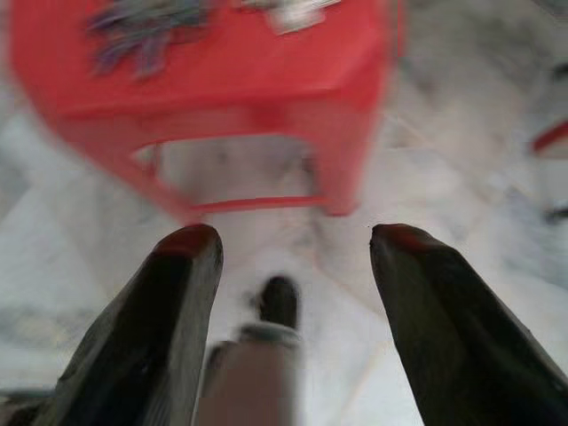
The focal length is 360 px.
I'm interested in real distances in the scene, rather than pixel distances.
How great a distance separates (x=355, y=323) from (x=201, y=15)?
546mm

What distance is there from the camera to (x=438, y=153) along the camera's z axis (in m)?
0.661

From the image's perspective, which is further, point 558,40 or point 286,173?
point 558,40

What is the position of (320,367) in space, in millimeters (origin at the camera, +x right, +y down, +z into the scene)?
(65, 275, 627)

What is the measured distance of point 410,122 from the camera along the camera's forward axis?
678 millimetres

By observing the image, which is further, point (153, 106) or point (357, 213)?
point (357, 213)

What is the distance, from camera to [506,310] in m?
0.062

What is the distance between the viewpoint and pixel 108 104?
231 mm

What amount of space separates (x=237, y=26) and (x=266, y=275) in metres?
0.483

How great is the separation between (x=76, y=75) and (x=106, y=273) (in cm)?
52.6

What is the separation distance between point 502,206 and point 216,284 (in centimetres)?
67.5

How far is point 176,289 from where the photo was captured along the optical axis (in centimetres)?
6.4

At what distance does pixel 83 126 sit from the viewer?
0.236 meters

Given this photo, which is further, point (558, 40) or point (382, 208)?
point (558, 40)

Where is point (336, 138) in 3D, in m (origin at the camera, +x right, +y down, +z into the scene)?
(0.038, -0.053, 0.261)

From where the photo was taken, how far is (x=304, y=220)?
65.4cm

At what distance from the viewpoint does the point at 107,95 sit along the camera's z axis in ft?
0.759
